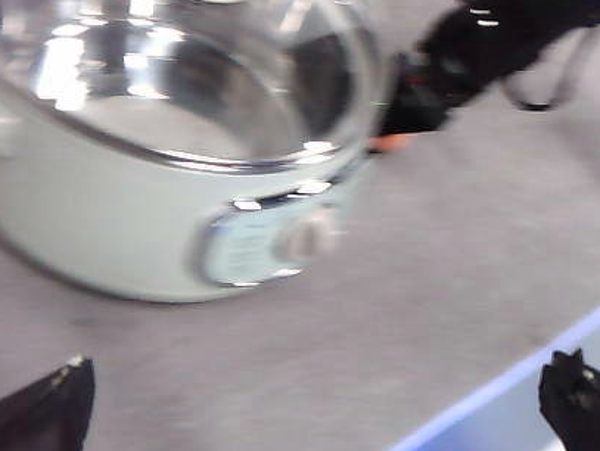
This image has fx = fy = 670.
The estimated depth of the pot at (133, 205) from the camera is 31.8 cm.
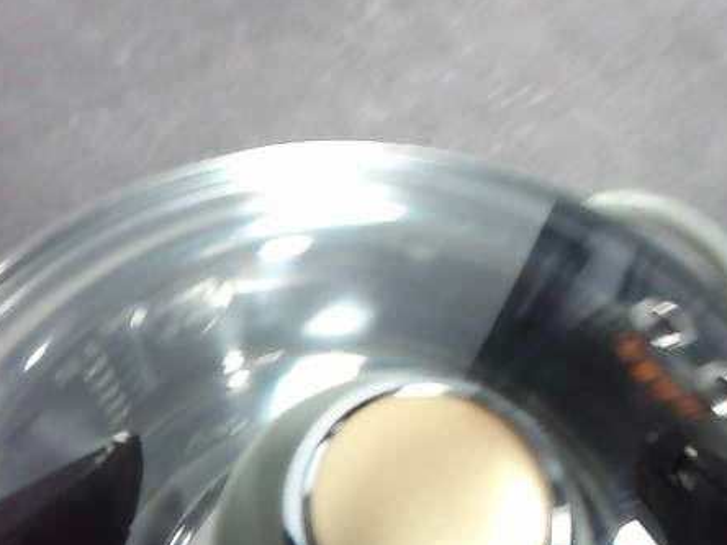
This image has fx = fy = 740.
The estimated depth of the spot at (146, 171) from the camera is 38.9 cm.
